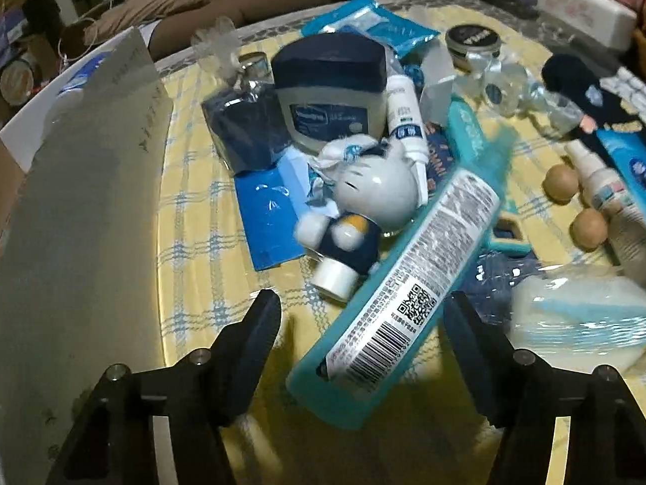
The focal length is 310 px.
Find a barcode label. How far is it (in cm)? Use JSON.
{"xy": [397, 312], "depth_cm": 11.1}
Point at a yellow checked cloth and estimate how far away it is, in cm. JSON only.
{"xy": [408, 477], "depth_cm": 9.4}
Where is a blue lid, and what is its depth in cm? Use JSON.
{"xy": [350, 61], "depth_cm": 15.3}
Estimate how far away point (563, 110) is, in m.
0.192
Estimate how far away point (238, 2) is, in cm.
73.1
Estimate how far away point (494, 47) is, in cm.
24.1
